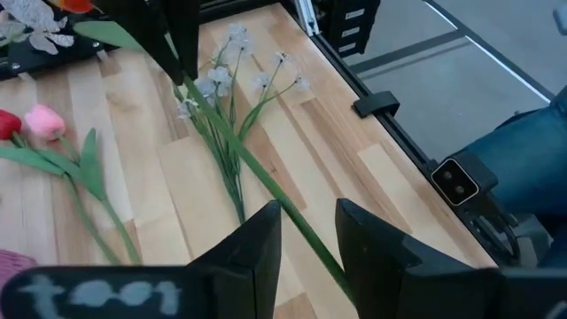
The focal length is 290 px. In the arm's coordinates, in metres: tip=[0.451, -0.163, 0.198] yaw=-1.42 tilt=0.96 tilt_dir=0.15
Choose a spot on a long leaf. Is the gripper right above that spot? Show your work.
Long leaf: at (22, 155)
Where the gripper would land: (298, 302)
Error right in the image ≈ -0.317 m
Error up in the image ≈ 0.150 m
Image right, in the arm's axes = (cos(yaw), sin(yaw)) = (cos(-1.42), sin(-1.42)) = (0.150, -0.989)
Image up, in the arm's axes = (-sin(yaw), cos(yaw)) = (0.989, 0.150)
Move = error right · image right + error up · image up = -0.317 · (0.150, -0.989) + 0.150 · (0.989, 0.150) = (0.101, 0.336) m
Target = tip + move = (0.451, -0.163) + (0.101, 0.336) = (0.552, 0.173) m
Length of the move = √(0.101² + 0.336²) = 0.351 m
Lined up (within 0.02 m)? 0.351 ≥ 0.02, so no
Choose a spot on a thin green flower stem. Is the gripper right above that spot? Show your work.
Thin green flower stem: at (111, 256)
Where the gripper would land: (298, 302)
Error right in the image ≈ -0.189 m
Error up in the image ≈ 0.042 m
Image right, in the arm's axes = (cos(yaw), sin(yaw)) = (cos(-1.42), sin(-1.42)) = (0.150, -0.989)
Image up, in the arm's axes = (-sin(yaw), cos(yaw)) = (0.989, 0.150)
Move = error right · image right + error up · image up = -0.189 · (0.150, -0.989) + 0.042 · (0.989, 0.150) = (0.013, 0.193) m
Target = tip + move = (0.451, -0.163) + (0.013, 0.193) = (0.464, 0.030) m
Length of the move = √(0.013² + 0.193²) = 0.193 m
Lined up (within 0.02 m)? 0.193 ≥ 0.02, so no
